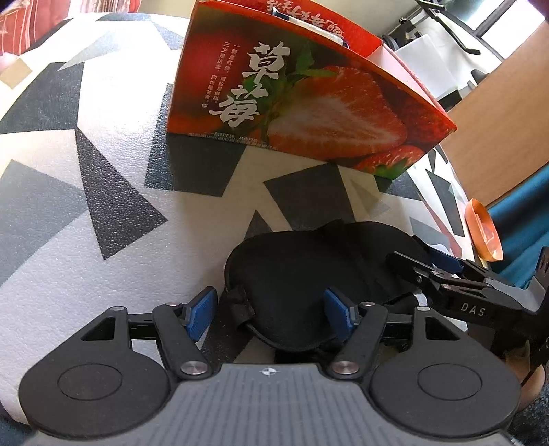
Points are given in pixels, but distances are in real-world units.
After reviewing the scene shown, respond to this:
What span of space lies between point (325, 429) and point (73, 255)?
17.5 centimetres

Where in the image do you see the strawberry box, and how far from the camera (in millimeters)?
(309, 110), 210 millimeters

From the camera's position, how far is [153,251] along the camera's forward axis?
164 mm

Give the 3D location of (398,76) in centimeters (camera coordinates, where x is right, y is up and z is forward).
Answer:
(19.7, 23.9, 30.5)

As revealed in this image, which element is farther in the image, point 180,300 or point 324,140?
point 324,140

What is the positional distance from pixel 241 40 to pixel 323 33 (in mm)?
209

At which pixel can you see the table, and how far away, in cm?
(103,274), 14.2 cm

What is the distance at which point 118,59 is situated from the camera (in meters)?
0.229

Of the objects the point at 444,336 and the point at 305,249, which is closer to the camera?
the point at 444,336

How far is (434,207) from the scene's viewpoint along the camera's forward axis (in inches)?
14.70

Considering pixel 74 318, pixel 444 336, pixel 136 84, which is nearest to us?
pixel 444 336

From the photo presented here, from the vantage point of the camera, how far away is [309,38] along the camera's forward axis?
14.4 cm

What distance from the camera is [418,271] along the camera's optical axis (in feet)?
0.604

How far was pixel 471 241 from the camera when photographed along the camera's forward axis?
40.8cm

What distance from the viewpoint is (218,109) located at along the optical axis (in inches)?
7.72

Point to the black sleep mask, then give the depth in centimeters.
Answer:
(309, 268), 18.0 centimeters

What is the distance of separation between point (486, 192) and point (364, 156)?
0.506 meters

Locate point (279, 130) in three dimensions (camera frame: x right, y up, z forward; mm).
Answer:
(8, 96, 231)

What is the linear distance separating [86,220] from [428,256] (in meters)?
0.324

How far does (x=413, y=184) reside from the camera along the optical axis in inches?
14.52
